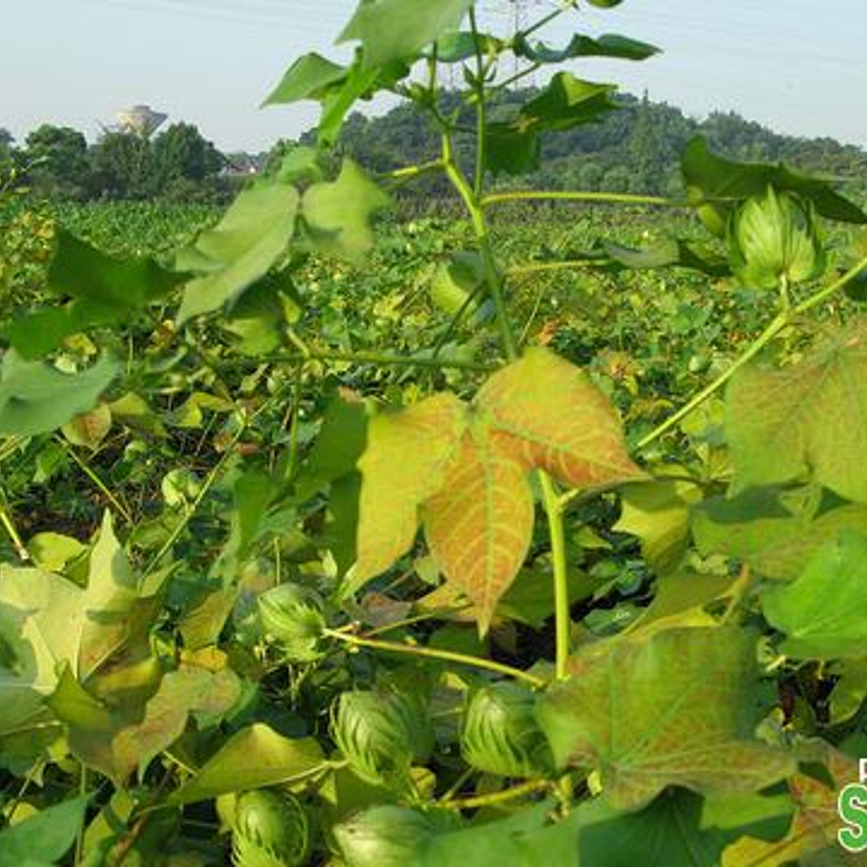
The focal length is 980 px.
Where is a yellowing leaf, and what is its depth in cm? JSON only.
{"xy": [485, 470], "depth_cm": 41.7}
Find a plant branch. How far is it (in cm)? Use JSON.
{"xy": [357, 360], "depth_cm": 42.7}
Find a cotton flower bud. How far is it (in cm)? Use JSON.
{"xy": [776, 242], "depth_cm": 47.2}
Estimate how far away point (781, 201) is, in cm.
47.9
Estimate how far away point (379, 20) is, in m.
0.401
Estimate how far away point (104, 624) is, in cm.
55.1
